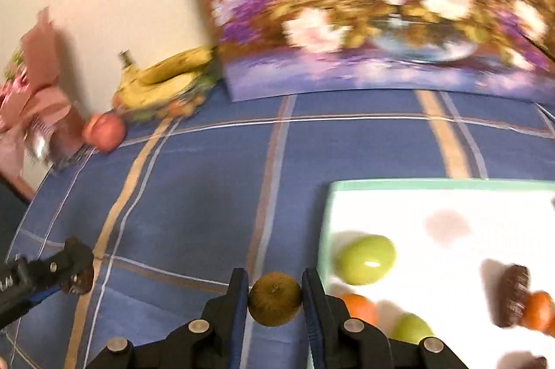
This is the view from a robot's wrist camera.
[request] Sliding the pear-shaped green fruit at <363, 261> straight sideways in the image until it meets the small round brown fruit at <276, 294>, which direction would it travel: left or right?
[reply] Left.
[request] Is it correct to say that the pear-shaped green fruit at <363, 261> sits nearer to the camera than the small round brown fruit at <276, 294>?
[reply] No.
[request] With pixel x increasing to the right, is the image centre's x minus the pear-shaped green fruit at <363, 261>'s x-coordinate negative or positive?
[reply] Negative.
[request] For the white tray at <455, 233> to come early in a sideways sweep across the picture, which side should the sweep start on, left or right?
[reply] Right.
